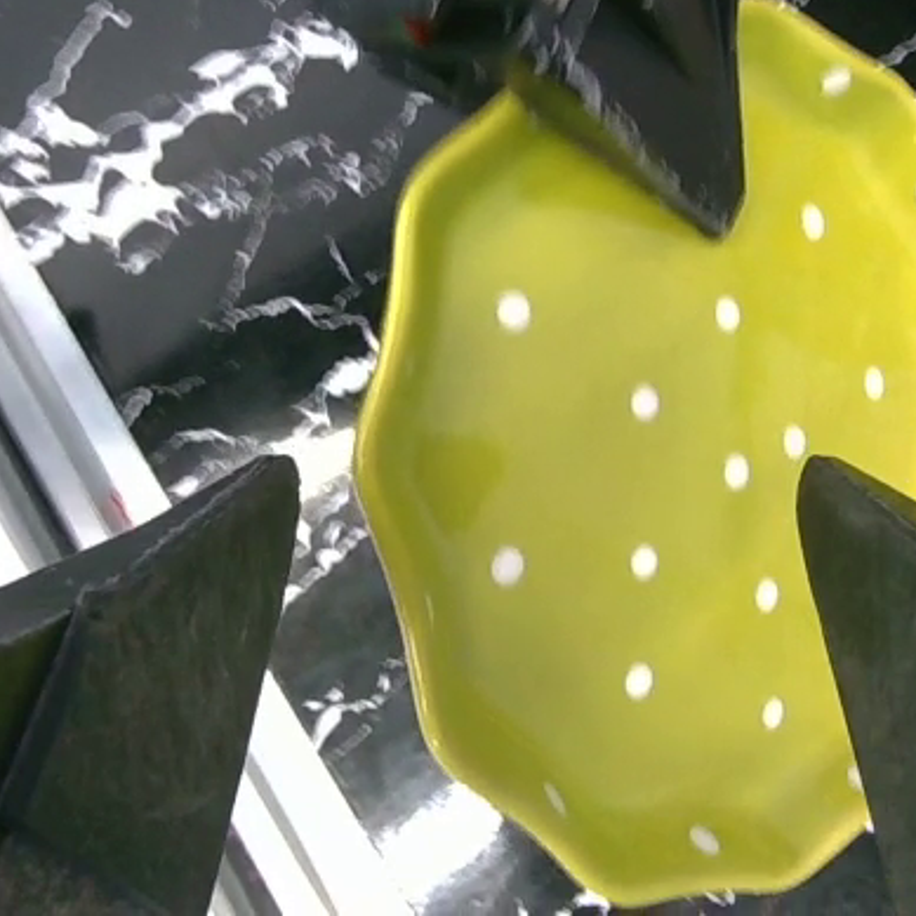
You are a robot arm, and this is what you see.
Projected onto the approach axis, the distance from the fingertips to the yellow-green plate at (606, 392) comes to 39 millimeters.
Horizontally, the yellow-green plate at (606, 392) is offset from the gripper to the right.
